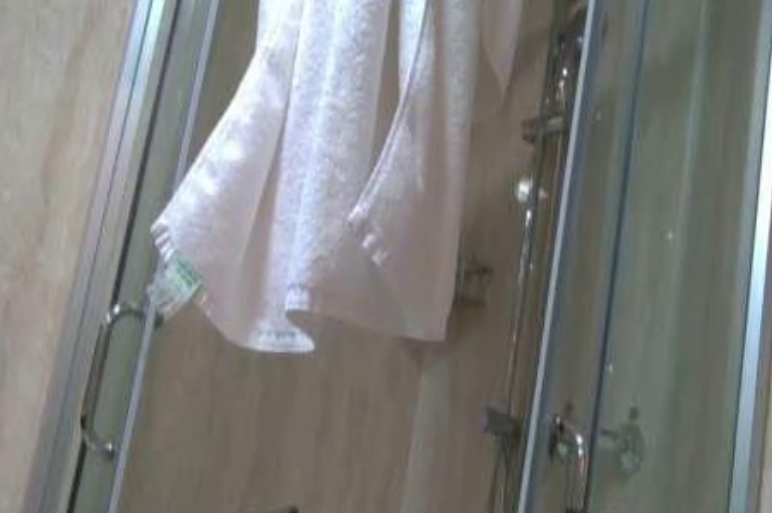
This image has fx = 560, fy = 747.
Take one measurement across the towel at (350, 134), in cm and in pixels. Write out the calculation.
Real size ≈ 24.5 cm
Edge pixels: (220, 121), (467, 147)
Size in pixels = sqrt((467 - 220)^2 + (147 - 121)^2) = 248 px
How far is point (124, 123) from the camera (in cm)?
108.2
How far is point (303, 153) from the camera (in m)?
0.578
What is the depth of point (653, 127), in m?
1.052
